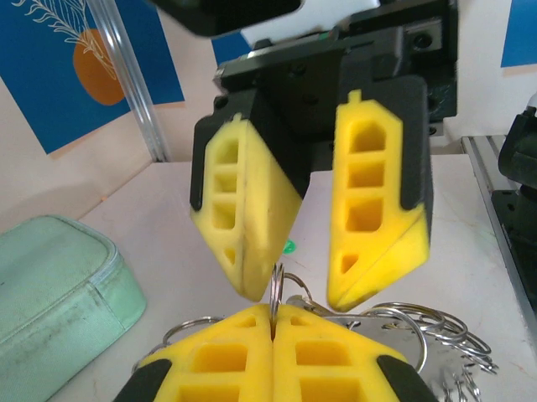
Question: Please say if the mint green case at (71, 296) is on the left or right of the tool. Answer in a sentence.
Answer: To bring the tool in line with the mint green case at (71, 296), nudge it left.

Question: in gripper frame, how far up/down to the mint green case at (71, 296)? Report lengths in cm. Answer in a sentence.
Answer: In the gripper's own frame, the vertical correction needed to align with the mint green case at (71, 296) is 15.6 cm down.

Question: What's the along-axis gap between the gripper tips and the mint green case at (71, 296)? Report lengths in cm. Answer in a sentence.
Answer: Along the tool axis, the mint green case at (71, 296) sits beyond the tool tip by 18.1 cm.

